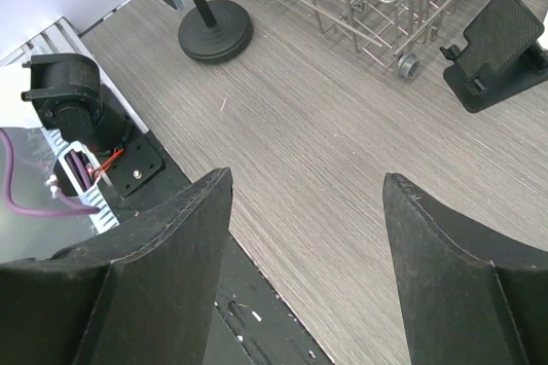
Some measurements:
1. In the real world, how wide is the stand at (502, 63)? Report lengths in mm.
127
2. I need to know which of the stand at (502, 63) and the black round disc is farther from the camera.
black round disc
